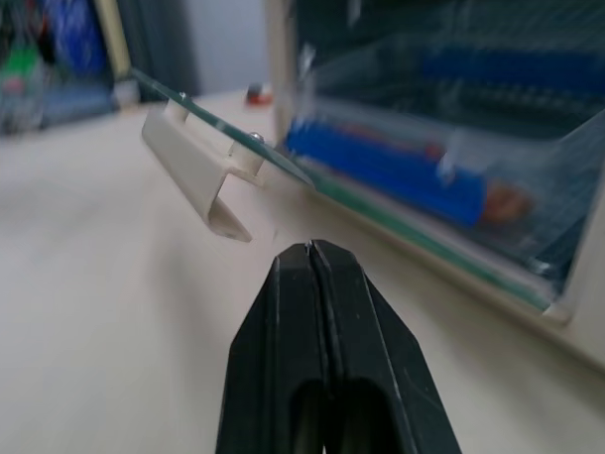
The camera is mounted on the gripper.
how far is pixel (343, 285) from pixel (370, 308) in real life
(Unit: centimetres)
0.6
Pixel (343, 285) — depth? (Unit: centimetres)
7.1
Is the separation between pixel (370, 308) and the camera under 15cm? Yes or no?
Yes
Kindly provide the distance between pixel (254, 327) and pixel (354, 301). (Unit: centimetres)
1.8
How far is pixel (354, 301) from me, looking through this camera? (Unit: centimetres)
6.8
Let me know the depth of pixel (365, 320). (Unit: centimetres)
6.5
is the camera less than 3.5cm away from pixel (254, 327)
Yes or no?
No
